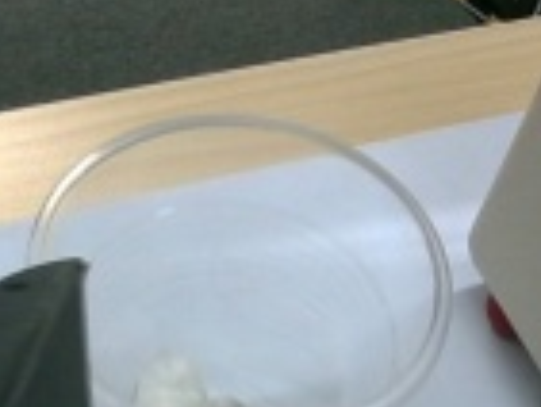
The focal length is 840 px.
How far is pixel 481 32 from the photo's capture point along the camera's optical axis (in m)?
0.398

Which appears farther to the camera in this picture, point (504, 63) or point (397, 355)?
point (504, 63)

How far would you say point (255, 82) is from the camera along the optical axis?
353 mm

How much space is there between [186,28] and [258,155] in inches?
52.59

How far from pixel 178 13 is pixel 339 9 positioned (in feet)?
0.982

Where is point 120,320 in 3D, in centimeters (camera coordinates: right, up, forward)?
(-3.0, -2.4, 16.5)

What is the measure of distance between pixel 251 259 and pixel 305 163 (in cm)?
2.4

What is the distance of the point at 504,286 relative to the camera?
0.225 metres

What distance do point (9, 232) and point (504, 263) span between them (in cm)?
14.8

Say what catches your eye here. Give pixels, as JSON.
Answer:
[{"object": "clear plastic cup", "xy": [255, 305]}]

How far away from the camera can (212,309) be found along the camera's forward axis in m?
0.177

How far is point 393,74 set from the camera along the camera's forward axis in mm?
365

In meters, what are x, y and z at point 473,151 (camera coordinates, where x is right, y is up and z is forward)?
(0.074, 0.019, 0.308)

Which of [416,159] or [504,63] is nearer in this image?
[416,159]

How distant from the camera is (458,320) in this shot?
25.4cm

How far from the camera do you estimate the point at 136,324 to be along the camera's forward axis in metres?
0.168

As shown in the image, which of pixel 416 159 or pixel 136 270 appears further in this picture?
pixel 416 159

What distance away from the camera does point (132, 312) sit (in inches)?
6.57
